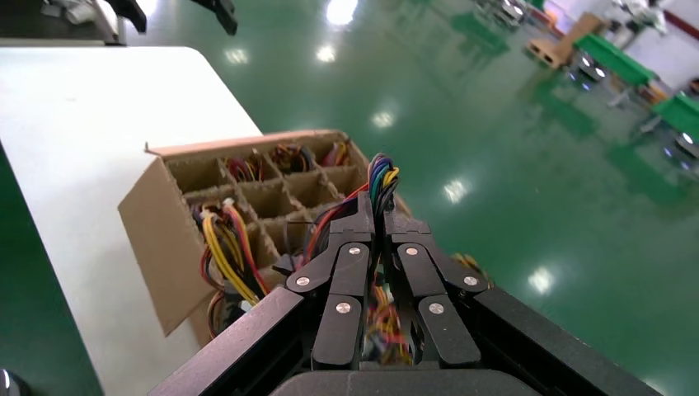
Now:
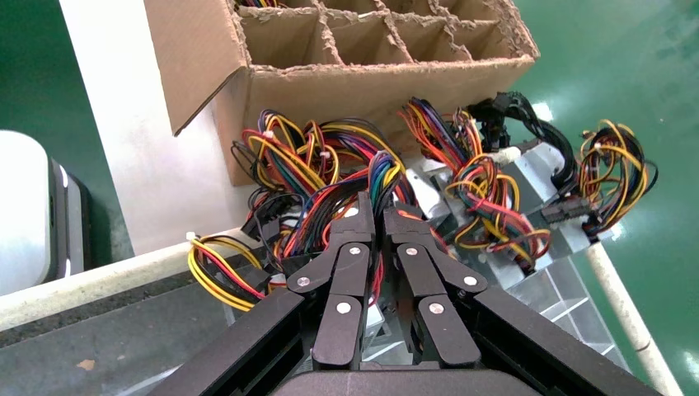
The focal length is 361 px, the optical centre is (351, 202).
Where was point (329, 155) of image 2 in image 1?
hidden
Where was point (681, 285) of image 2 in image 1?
[598, 331]
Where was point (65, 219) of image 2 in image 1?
out of view
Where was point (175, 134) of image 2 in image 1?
[166, 335]
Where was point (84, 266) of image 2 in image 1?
out of view
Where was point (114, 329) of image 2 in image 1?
out of view
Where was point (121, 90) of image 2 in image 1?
[99, 295]
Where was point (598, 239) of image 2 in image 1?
hidden
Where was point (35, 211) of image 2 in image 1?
out of view
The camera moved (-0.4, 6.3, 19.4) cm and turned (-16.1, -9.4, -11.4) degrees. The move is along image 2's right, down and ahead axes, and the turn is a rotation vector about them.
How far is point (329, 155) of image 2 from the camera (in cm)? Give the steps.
Same point in image 1: hidden, so can't triangulate
Estimated depth ≈ 35.8 cm
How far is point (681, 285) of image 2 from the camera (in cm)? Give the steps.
Same point in image 1: (598, 331)
Lens distortion: small
Without the rotation = (598, 331) rotated by (16.1, 9.4, 11.4) degrees = (647, 287)
Shift in x = 647 - 681 = -34 px
Pixels from centre = 647 - 351 = 296 px
Depth = (focal length · move right - pixels from centre · move ahead) / shift = (361 · (-0.4) - 296 · 19.4) / (-34) = (-144.4 - 5742.4) / (-34) = -5886.8 / (-34) = 173.1 cm
